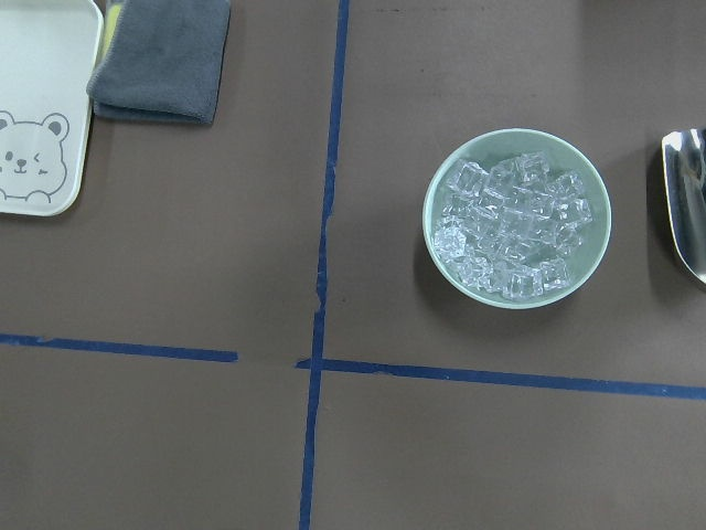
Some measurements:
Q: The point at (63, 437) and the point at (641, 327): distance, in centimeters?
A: ~52.0 cm
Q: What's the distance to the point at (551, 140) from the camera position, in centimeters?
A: ~38.3 cm
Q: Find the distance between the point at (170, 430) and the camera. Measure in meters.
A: ~0.461 m
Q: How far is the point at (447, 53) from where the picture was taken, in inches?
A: ~17.9 in
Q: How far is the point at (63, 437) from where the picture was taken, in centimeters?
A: ~47.5 cm
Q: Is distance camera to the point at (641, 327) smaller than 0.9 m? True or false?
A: true
